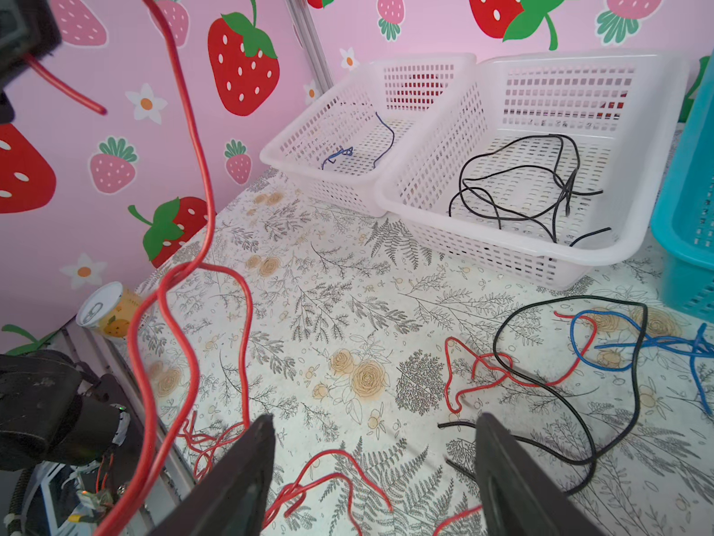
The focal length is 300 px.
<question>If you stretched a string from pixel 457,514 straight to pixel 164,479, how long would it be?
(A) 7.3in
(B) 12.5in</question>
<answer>B</answer>
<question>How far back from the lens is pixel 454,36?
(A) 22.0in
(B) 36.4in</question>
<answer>A</answer>
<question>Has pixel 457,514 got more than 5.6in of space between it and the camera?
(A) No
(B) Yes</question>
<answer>B</answer>
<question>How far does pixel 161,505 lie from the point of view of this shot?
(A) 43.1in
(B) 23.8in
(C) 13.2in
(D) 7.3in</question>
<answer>C</answer>
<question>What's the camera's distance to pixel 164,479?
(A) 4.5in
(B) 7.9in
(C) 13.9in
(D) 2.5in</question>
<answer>C</answer>
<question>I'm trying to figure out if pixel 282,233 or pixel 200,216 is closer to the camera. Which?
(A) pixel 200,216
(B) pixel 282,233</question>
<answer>B</answer>
